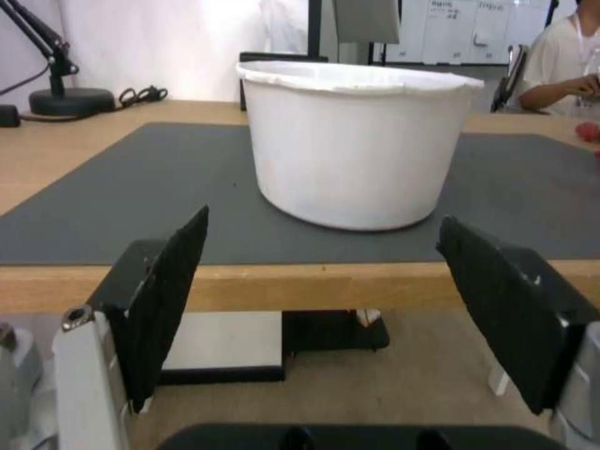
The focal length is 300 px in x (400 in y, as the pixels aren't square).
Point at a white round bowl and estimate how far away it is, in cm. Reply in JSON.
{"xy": [355, 143], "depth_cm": 23.7}
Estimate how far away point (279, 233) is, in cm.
26.7
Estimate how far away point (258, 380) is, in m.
1.147
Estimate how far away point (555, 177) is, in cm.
42.3
